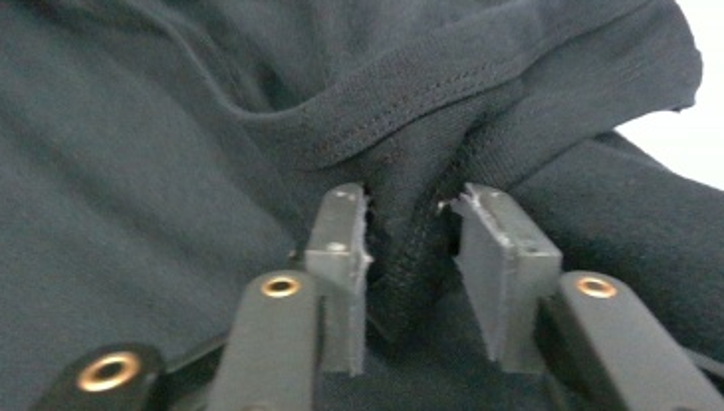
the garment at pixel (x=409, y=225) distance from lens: 0.105 m
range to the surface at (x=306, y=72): 0.147 m
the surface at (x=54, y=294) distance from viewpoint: 0.122 m
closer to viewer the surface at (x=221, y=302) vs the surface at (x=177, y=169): the surface at (x=221, y=302)
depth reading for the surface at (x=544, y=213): 0.108 m
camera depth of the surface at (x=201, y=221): 0.129 m
